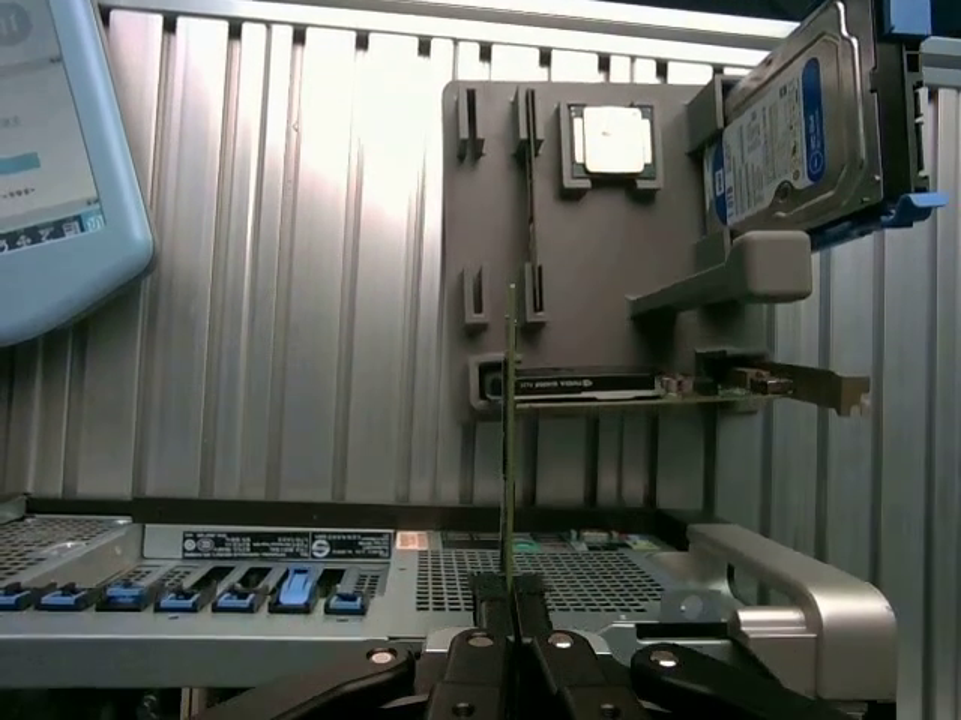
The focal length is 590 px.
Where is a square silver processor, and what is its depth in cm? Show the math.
Pixel: (616, 138)
Edge pixels: (575, 140), (652, 140)
Span in the image = 652 − 575 = 77 px
Real span ≈ 4.9 cm
Depth = focal length × real span / span in the image = 590 × 4.9 / 77 = 37.5 cm
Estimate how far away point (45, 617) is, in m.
0.202
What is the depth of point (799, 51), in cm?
28.3
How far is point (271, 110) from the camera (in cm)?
37.0
